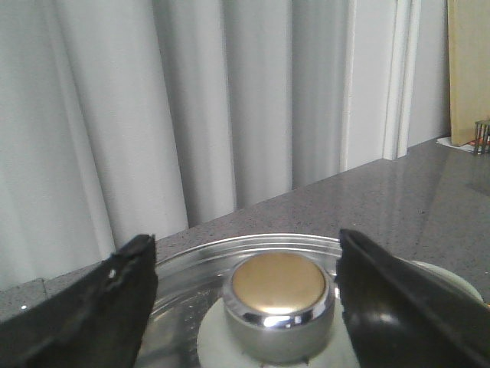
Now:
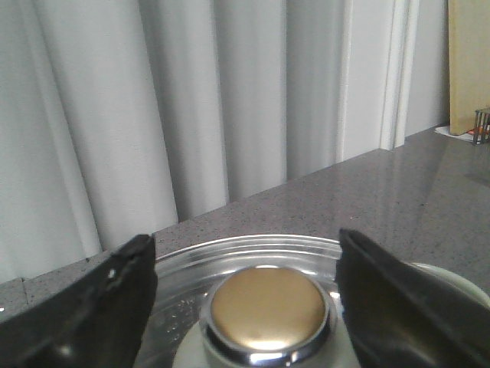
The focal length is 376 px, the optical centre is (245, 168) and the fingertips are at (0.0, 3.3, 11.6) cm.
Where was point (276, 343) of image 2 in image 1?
[285, 308]
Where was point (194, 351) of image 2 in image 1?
[217, 323]
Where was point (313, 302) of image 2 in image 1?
[316, 278]
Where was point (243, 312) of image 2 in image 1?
[258, 285]
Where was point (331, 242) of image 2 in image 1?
[335, 241]
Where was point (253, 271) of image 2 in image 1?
[266, 255]
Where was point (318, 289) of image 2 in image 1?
[320, 269]
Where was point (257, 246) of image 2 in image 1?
[265, 244]
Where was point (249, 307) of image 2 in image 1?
[264, 282]
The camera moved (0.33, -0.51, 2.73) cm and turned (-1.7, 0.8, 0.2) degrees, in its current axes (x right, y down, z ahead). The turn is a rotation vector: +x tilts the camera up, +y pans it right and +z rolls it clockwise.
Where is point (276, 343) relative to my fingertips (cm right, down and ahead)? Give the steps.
Same point in image 1: (285, 308)
Lens distortion: small
Corrected for the turn = (285, 308) rotated by (1.7, -0.8, -0.2) degrees = (280, 295)
Shift in y = 295 - 343 = -48 px
Pixels from centre = 295 - 168 = 127 px
Depth = (focal length · move down - pixels from centre · move ahead) / shift = (376 · (-0.51) - 127 · 2.73) / (-48) = (-191.76 - 346.71) / (-48) = -538.47 / (-48) = 11.2 cm
Right of the camera = (x - centre x) · depth / focal length = (276 - 245) · 11.2 / 376 = 0.9 cm
Down from the camera = (y - centre y) · depth / focal length = (343 - 168) · 11.2 / 376 = 5.2 cm
Offset = (right, down, depth) - fingertips = (0.9, 5.2, 11.2) - (0.0, 3.3, 11.6) = (0.9, 1.9, -0.4) cm
Between the fingers? maybe
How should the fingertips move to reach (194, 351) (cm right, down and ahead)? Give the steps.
Same point in image 1: (217, 323)
Lens distortion: small
Corrected for the turn = (217, 323) rotated by (1.7, -0.8, -0.2) degrees = (213, 310)
Shift in y = 310 - 351 = -41 px
Pixels from centre = 310 - 168 = 142 px
Depth = (focal length · move down - pixels from centre · move ahead) / shift = (376 · (-0.51) - 142 · 2.73) / (-41) = (-191.76 - 387.66) / (-41) = -579.42 / (-41) = 14.1 cm
Right of the camera = (x - centre x) · depth / focal length = (194 - 245) · 14.1 / 376 = -1.9 cm
Down from the camera = (y - centre y) · depth / focal length = (351 - 168) · 14.1 / 376 = 6.9 cm
Offset = (right, down, depth) - fingertips = (-1.9, 6.9, 14.1) - (0.0, 3.3, 11.6) = (-1.9, 3.6, 2.5) cm
Between the fingers? no
